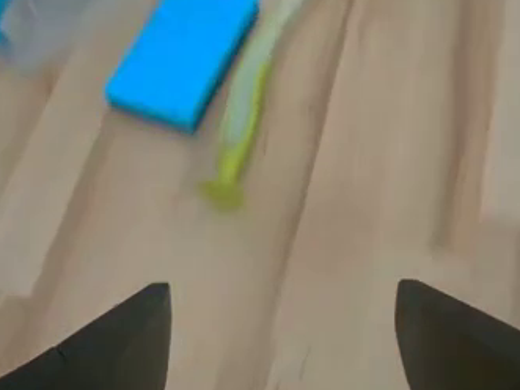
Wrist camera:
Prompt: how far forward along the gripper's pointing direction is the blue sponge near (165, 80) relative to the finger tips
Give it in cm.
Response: Around 23.0 centimetres to go.

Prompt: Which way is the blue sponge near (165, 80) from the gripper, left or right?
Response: Left for the blue sponge near (165, 80).

